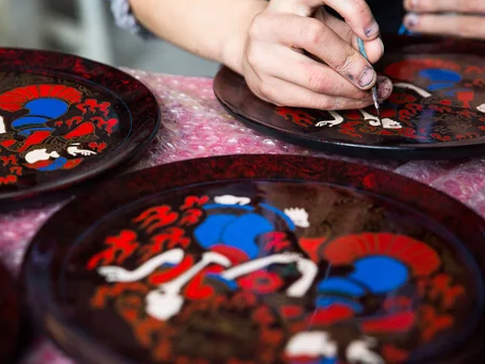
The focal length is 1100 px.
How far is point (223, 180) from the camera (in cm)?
75.6
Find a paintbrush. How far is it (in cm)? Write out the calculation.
Position in the image: (374, 85)
Opposite edges: (358, 37), (381, 125)
Span in the image = sqrt((381 - 358)^2 + (125 - 37)^2) = 91 px
True span ≈ 7.0 cm
Depth = focal length * true span / span in the image = 1100 * 7.0 / 91 = 84.6 cm
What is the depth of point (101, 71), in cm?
90.8
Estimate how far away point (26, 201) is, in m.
0.725
